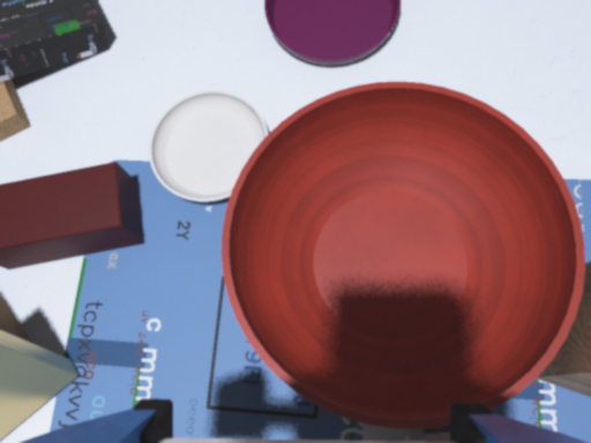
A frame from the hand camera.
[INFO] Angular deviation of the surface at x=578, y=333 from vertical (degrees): 0 deg
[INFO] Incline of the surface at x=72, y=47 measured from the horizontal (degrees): 90 deg
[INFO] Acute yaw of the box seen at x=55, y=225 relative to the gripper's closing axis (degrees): 11 deg
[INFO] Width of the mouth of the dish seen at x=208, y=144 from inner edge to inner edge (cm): 7.1 cm
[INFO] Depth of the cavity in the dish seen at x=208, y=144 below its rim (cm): 0.9 cm
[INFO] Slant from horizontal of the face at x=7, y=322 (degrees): 90 deg
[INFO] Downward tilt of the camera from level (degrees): 72 deg
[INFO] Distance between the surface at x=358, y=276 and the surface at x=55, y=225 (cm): 17.1 cm
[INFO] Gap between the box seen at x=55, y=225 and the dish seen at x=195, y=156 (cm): 1.3 cm
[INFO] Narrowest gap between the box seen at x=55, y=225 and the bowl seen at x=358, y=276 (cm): 6.3 cm
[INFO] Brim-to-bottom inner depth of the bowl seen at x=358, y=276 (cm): 5.0 cm
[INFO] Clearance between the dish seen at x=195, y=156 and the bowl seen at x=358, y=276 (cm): 2.3 cm
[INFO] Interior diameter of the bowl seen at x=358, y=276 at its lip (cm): 16.6 cm
